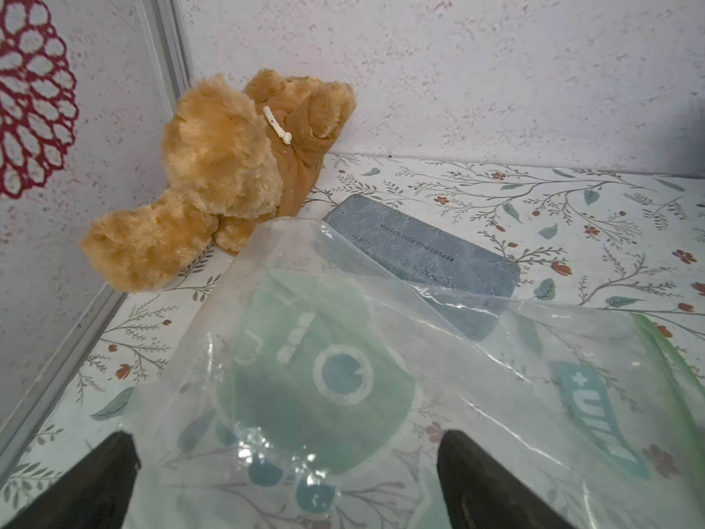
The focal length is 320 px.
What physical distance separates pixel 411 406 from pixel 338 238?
0.458ft

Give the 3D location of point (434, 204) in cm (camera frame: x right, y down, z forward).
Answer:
(8.7, -6.4, 38.5)

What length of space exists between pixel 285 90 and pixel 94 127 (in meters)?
0.201

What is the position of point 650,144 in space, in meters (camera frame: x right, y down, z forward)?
(0.358, -0.138, 0.472)

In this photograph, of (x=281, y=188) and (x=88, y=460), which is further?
(x=281, y=188)

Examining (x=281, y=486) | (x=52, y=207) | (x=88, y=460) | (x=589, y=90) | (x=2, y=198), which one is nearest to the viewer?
(x=88, y=460)

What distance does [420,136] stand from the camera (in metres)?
0.474

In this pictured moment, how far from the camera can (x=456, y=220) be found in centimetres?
36.7

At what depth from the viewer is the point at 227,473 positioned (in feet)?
0.610

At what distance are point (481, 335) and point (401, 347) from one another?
5.9cm

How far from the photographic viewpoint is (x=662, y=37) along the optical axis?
399mm

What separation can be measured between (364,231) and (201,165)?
16.3 centimetres

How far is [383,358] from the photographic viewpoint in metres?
0.250

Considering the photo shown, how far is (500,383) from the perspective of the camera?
9.74 inches

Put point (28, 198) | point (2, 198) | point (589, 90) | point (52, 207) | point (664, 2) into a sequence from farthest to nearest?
1. point (589, 90)
2. point (664, 2)
3. point (52, 207)
4. point (28, 198)
5. point (2, 198)

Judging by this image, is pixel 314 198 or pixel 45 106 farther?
pixel 314 198

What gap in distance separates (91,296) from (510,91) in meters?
0.538

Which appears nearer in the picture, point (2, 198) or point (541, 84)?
point (2, 198)

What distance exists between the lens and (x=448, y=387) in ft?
0.791

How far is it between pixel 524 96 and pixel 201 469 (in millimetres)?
499

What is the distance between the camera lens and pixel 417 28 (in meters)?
0.394

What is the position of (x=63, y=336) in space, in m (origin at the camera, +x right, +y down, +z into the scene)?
(-0.285, 0.067, 0.274)

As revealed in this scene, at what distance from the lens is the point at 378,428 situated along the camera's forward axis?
0.709 feet
